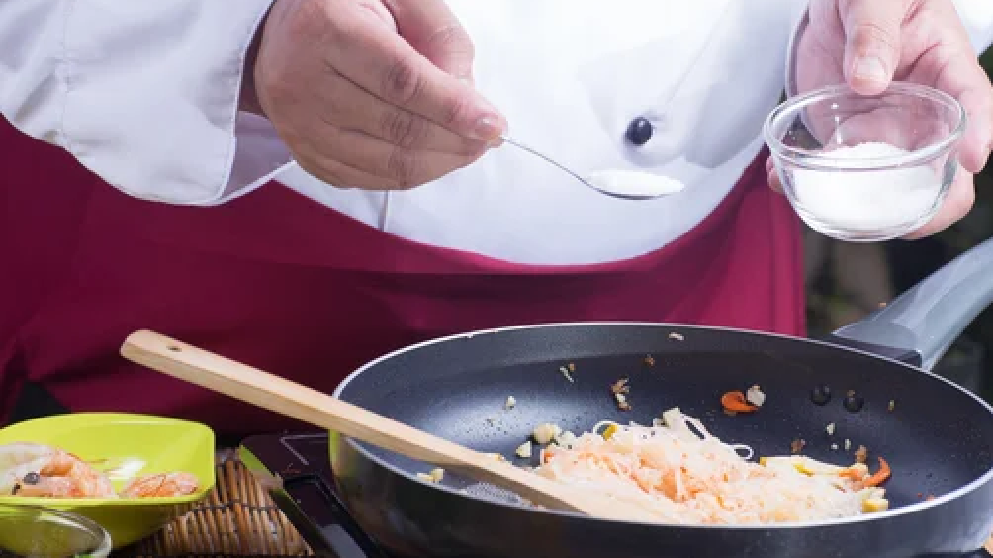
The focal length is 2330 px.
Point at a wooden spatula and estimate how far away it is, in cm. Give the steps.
Pixel: (362, 422)
Edges: (125, 343), (651, 521)
Apparent size = √((651 - 125)² + (521 - 343)²) = 555 px
Actual size ≈ 21.2 cm
Depth = focal length × actual size / apparent size = 2330 × 21.2 / 555 = 89.0 cm
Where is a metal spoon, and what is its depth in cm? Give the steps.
Pixel: (614, 179)
Edges: (503, 139), (677, 192)
Apparent size = √((677 - 503)² + (192 - 139)²) = 182 px
Actual size ≈ 8.3 cm
Depth = focal length × actual size / apparent size = 2330 × 8.3 / 182 = 106.3 cm
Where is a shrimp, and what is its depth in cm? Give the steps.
Pixel: (161, 485)
Edges: (121, 491), (196, 481)
Apparent size = √((196 - 121)² + (491 - 481)²) = 76 px
Actual size ≈ 3.2 cm
Depth = focal length × actual size / apparent size = 2330 × 3.2 / 76 = 98.1 cm
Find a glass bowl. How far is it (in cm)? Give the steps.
Pixel: (867, 159)
Edges: (774, 165), (954, 153)
Apparent size = √((954 - 774)² + (165 - 153)²) = 180 px
Actual size ≈ 8.0 cm
Depth = focal length × actual size / apparent size = 2330 × 8.0 / 180 = 103.6 cm
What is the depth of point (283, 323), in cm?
118.1
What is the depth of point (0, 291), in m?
1.22
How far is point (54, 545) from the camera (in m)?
0.89
